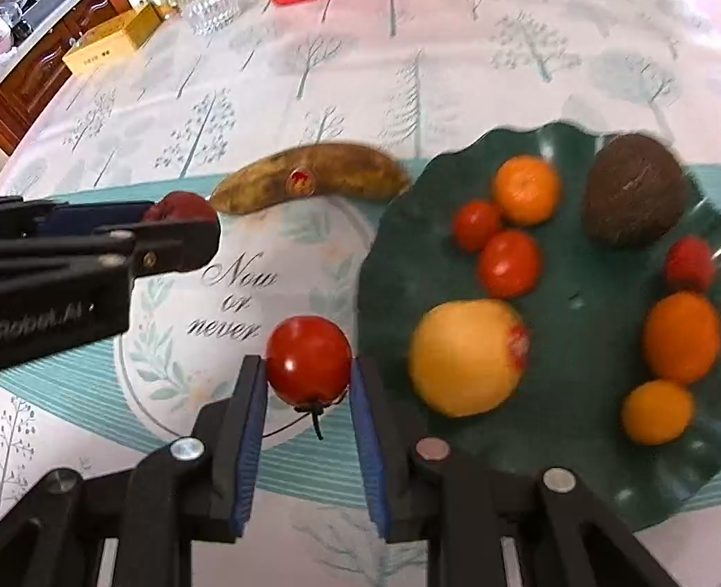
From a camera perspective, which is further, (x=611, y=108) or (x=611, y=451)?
(x=611, y=108)

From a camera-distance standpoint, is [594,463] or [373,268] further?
[373,268]

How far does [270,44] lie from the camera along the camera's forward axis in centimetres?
42.8

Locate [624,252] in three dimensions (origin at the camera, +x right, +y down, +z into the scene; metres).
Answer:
(0.158, -0.021, 0.217)

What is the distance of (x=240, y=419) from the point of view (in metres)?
0.09

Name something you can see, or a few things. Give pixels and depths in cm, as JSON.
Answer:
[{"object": "banana", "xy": [312, 180], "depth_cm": 27.7}, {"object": "tomato", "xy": [309, 359], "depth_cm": 11.9}, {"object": "white plate", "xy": [166, 370], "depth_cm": 26.0}, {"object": "apple", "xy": [177, 206], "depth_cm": 16.9}, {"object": "green plate", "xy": [583, 446], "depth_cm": 18.0}]

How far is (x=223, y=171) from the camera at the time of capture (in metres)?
0.34

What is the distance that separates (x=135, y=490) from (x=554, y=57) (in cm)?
41.8

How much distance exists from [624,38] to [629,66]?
54 mm

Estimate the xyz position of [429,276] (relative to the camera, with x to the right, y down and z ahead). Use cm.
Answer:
(3.9, -0.9, 23.8)

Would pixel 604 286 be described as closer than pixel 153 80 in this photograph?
Yes

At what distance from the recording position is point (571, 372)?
198mm

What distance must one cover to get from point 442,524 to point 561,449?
0.490ft

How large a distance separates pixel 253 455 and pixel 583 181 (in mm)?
248

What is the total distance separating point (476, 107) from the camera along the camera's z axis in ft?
1.01

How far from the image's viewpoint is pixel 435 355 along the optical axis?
0.18 metres

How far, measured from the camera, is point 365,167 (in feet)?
0.87

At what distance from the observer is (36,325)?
6.7 cm
